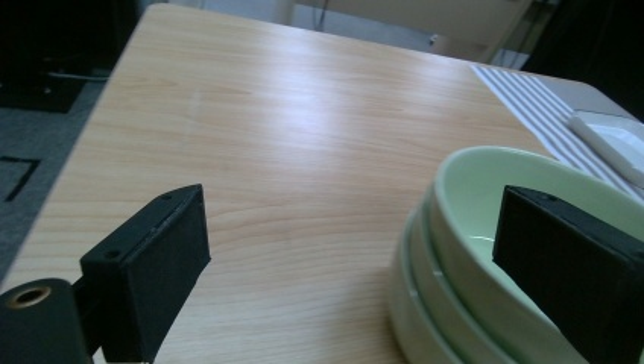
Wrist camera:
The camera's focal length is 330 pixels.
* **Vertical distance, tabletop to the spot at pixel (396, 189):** 0 inches
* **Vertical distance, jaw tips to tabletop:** 4 inches
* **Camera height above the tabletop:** 7 inches
